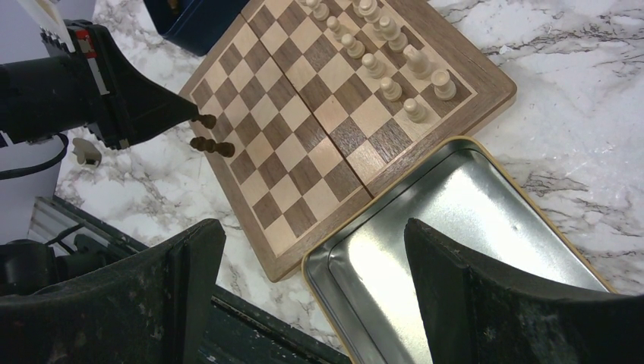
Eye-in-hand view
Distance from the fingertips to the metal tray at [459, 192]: 180 millimetres.
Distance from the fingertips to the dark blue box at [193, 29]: 383 millimetres.
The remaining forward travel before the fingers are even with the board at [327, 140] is 160 millimetres.
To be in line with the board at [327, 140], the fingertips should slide 9 millimetres to the right.
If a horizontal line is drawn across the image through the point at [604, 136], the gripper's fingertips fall below it.
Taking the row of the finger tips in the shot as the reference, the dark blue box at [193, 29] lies above it.
